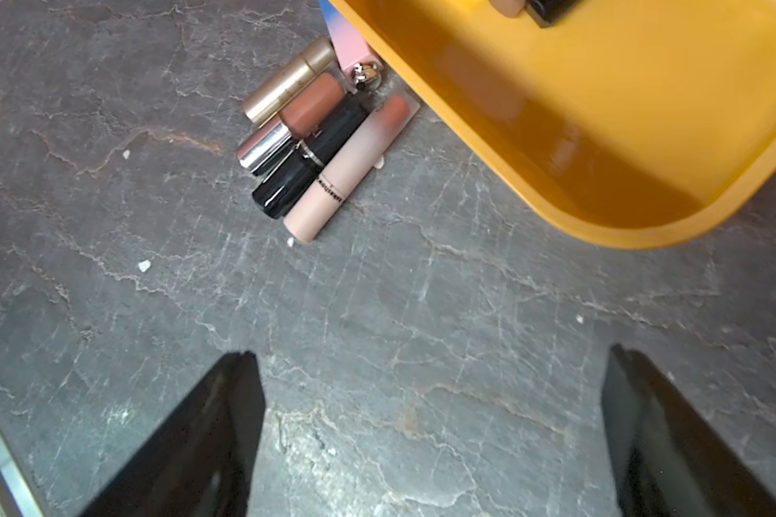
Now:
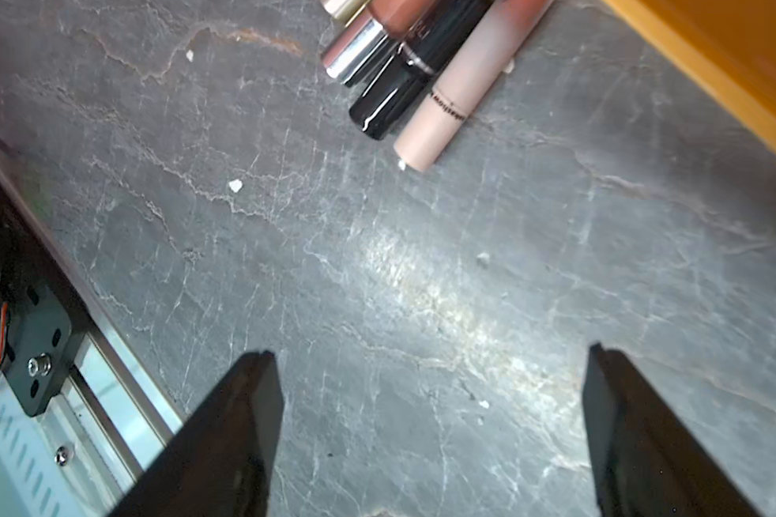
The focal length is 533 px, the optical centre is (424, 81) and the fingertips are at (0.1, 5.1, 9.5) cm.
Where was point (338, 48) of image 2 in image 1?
[250, 144]
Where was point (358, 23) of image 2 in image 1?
[269, 125]
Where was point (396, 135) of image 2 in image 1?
[287, 214]
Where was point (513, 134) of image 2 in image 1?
[378, 214]
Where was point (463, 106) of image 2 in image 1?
[341, 189]
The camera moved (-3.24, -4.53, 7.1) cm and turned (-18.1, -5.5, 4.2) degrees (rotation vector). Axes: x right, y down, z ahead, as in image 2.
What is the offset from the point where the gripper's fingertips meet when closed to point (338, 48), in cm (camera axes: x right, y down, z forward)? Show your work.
Same point in image 1: (250, 144)
Lens distortion: small, but non-square pixels can throw off triangulation
Depth by eye ≈ 24.0 cm
Right of the camera = (x - centre x) · depth / focal length = (338 - 424) · 24.0 / 533 = -3.9 cm
Down from the camera = (y - centre y) · depth / focal length = (48 - 81) · 24.0 / 533 = -1.5 cm
Offset = (right, down, depth) - fingertips = (-3.9, -1.5, 24.0) - (0.1, 5.1, 9.5) = (-4.0, -6.6, 14.5) cm
Between the fingers? no
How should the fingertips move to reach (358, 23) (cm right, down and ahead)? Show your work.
Same point in image 1: (269, 125)
Lens distortion: small, but non-square pixels can throw off triangulation
Depth by eye ≈ 23.8 cm
Right of the camera ≈ -3.0 cm
Down from the camera ≈ -2.4 cm
Offset = (right, down, depth) - fingertips = (-3.0, -2.4, 23.8) - (0.1, 5.1, 9.5) = (-3.1, -7.5, 14.3) cm
Between the fingers? no
